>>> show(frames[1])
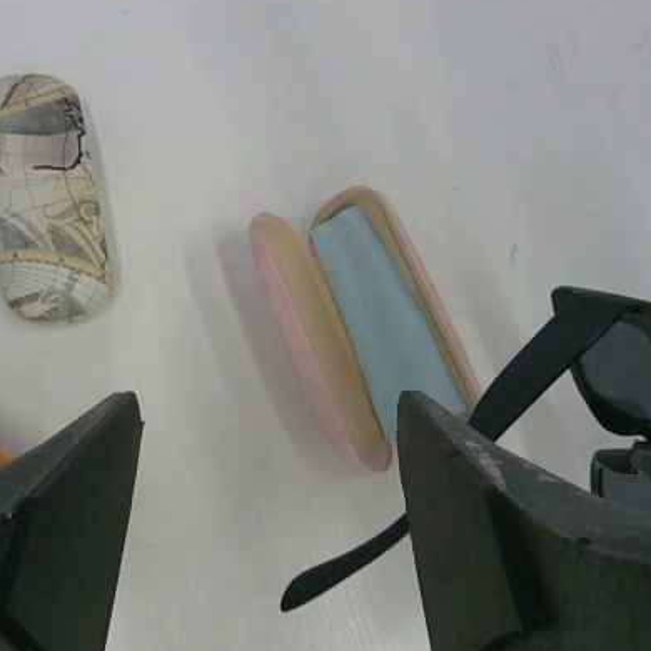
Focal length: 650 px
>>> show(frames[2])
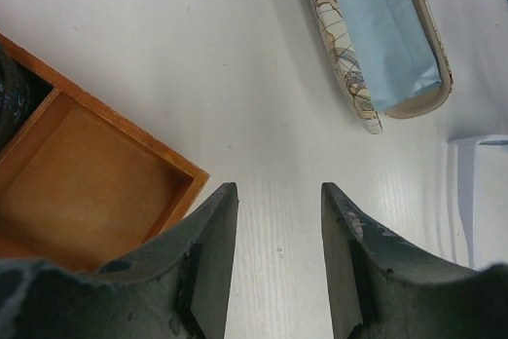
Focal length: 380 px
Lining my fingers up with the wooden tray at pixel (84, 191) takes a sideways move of 11.8 centimetres left.
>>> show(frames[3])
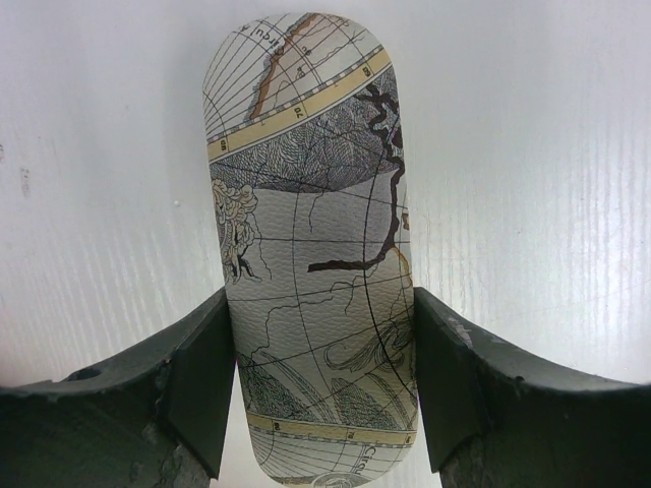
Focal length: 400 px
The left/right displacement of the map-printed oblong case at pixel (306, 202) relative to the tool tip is 0.5 centimetres left.
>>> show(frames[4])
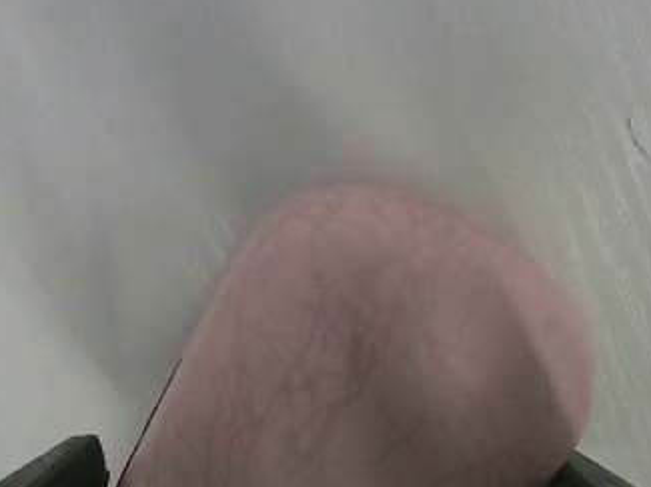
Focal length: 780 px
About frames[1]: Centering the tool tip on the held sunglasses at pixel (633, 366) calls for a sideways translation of 12.7 centimetres right.
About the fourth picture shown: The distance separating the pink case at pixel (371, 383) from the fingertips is 4.2 centimetres.
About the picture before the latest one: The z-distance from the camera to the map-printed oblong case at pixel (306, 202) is 11.4 centimetres.
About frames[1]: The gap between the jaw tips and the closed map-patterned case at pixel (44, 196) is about 26.1 centimetres.
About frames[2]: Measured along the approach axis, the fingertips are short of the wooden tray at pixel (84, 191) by 4.3 centimetres.
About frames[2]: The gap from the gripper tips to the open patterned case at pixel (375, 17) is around 20.3 centimetres.
